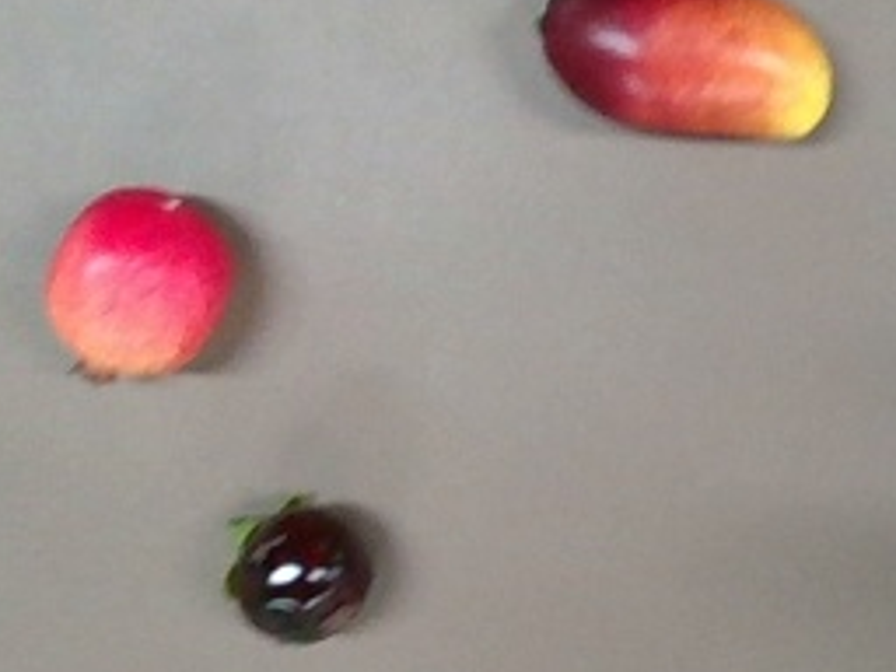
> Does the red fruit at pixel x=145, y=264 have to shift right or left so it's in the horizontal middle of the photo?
Right.
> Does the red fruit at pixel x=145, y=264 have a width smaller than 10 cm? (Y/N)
Y.
